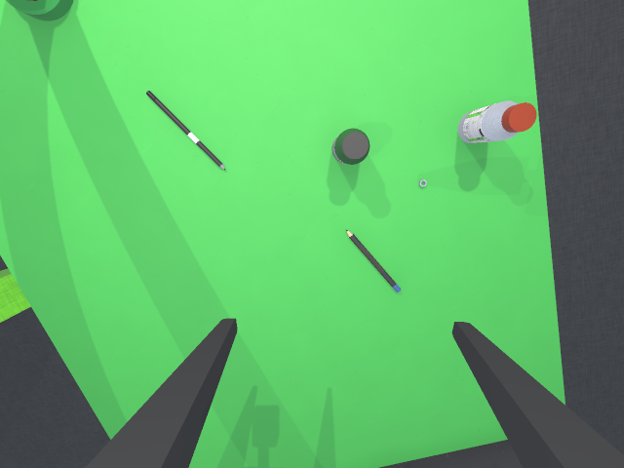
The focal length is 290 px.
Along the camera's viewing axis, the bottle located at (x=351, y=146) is 33.4 cm out.
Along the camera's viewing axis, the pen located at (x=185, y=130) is 40.7 cm out.
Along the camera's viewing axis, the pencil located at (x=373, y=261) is 45.4 cm out.
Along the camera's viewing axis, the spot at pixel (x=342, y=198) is 43.8 cm out.
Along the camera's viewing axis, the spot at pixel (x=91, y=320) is 49.2 cm out.
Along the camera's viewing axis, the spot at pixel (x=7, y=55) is 39.1 cm out.
